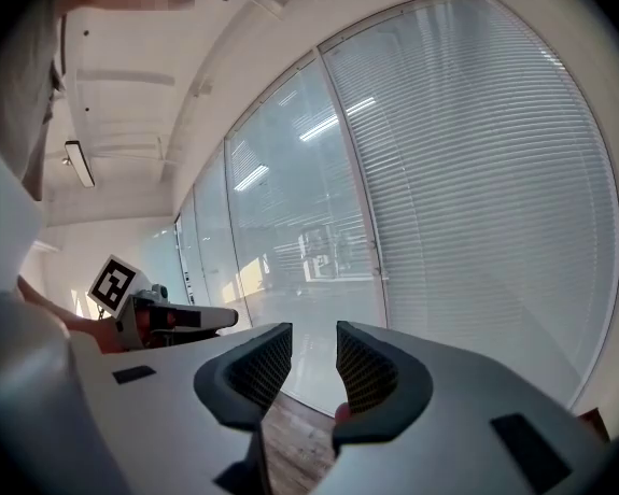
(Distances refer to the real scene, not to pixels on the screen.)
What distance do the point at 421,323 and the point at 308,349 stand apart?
67.1 cm

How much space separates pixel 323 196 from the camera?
2.384ft

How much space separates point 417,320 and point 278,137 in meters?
1.169

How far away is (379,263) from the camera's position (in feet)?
1.949

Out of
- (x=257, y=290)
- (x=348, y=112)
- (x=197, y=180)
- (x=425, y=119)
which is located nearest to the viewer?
(x=425, y=119)

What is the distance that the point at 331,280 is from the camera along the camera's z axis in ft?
2.487

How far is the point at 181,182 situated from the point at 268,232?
2715 millimetres

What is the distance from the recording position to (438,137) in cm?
40.5

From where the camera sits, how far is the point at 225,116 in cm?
120.6

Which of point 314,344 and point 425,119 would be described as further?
point 314,344

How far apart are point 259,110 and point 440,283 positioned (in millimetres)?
1464

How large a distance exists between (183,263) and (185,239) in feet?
3.974

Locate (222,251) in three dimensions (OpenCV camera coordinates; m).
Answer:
(-0.826, 0.038, 1.446)

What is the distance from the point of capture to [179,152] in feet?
7.804

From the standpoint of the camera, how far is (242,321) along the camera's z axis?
138.6 centimetres

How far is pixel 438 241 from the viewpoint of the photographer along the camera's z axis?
0.471m

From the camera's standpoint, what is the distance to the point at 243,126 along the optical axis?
42.04 inches

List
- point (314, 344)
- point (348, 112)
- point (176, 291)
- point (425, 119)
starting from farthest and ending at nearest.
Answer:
point (176, 291) → point (314, 344) → point (348, 112) → point (425, 119)

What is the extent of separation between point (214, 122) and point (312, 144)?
149.2 cm

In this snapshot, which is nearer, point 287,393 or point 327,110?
point 327,110

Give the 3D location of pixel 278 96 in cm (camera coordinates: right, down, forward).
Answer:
(-21.2, -98.5, 82.0)

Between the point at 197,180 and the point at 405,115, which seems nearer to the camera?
the point at 405,115

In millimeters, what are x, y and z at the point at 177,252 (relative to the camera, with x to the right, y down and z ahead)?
(-3101, 129, 3234)
